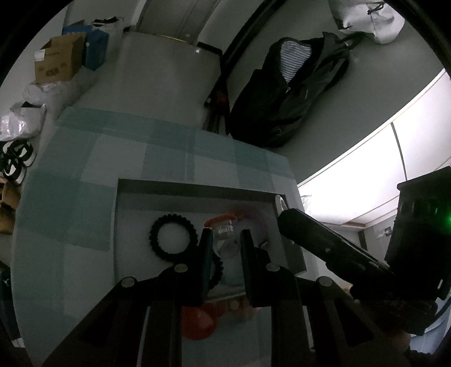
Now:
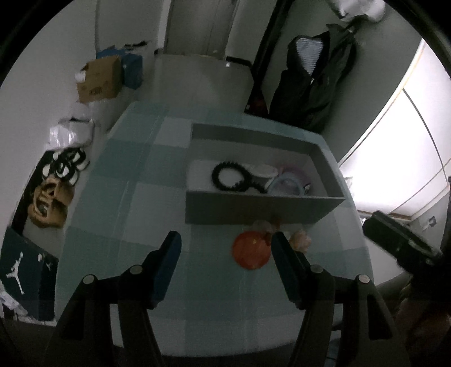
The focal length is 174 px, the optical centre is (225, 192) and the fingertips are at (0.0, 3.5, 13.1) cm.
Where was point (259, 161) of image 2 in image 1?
[210, 208]
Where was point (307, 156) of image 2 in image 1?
[269, 201]
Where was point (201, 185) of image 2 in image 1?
[135, 255]
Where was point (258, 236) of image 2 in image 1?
[202, 309]
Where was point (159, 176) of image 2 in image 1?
[87, 232]
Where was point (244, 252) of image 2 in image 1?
[188, 327]
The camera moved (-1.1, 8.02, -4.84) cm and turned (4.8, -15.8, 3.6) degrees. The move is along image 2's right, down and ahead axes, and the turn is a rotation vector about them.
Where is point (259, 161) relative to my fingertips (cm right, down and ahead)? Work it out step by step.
Same point in image 1: (210, 208)
Lens distortion: small
With the camera's turn undone = (210, 208) rotated by (-4.8, 15.8, -3.6) degrees = (260, 223)
Shift in y = 223 - 161 = 62 px
Pixels from centre = 223 - 192 = 31 px
Depth = (focal length * move down - pixels from centre * move ahead) / shift = (174 * 8.02 - 31 * (-4.84)) / 62 = (1395.48 - (-150.04)) / 62 = 1545.52 / 62 = 24.9 cm
Right of the camera ≈ 5.1 cm
Down from the camera ≈ -4.5 cm
Offset = (right, down, depth) - fingertips = (5.1, -4.5, 24.9) - (0.0, 3.5, 13.1) = (5.1, -8.0, 11.8) cm
Would the fingertips close on that exact spot? no
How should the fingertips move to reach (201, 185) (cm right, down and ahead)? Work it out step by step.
Same point in image 1: (135, 255)
Lens distortion: too large to triangulate
Depth ≈ 20.9 cm
Right of the camera = (x - centre x) * depth / focal length = (201 - 225) * 20.9 / 174 = -2.9 cm
Down from the camera = (y - centre y) * depth / focal length = (185 - 192) * 20.9 / 174 = -0.8 cm
Offset = (right, down, depth) - fingertips = (-2.9, -0.8, 20.9) - (0.0, 3.5, 13.1) = (-2.9, -4.3, 7.8) cm
Would the fingertips close on that exact spot? no
